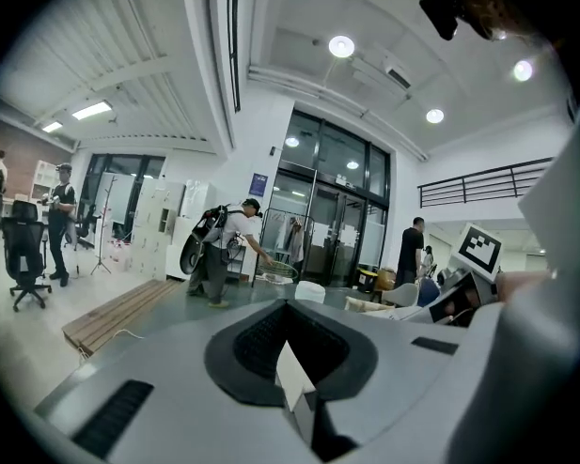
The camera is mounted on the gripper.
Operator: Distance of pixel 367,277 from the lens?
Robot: 3.19 meters
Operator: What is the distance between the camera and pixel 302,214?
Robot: 3.10 meters
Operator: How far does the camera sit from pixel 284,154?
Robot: 2.99 meters
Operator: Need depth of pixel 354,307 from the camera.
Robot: 0.91 meters
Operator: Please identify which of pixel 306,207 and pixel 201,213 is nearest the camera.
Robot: pixel 201,213
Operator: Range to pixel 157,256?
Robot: 1.78 meters
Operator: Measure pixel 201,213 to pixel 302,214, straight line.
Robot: 2.00 meters
